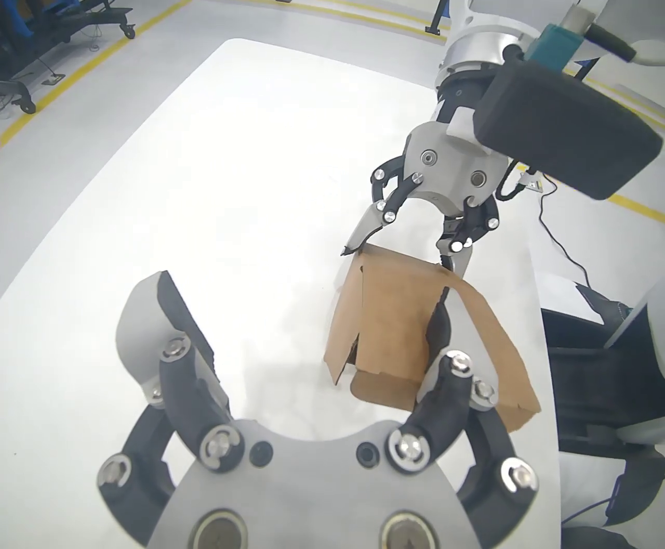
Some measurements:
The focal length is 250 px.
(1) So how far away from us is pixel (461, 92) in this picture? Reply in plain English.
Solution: Looking through the camera, pixel (461, 92) is about 17 cm away.
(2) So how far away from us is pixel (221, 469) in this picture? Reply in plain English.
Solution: Looking through the camera, pixel (221, 469) is about 5 cm away.
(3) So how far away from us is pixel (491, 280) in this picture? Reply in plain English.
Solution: Looking through the camera, pixel (491, 280) is about 31 cm away.
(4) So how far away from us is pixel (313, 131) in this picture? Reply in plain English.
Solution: Looking through the camera, pixel (313, 131) is about 39 cm away.
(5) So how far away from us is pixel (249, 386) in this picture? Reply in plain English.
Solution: Looking through the camera, pixel (249, 386) is about 22 cm away.
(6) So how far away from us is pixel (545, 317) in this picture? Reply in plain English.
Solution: Looking through the camera, pixel (545, 317) is about 59 cm away.
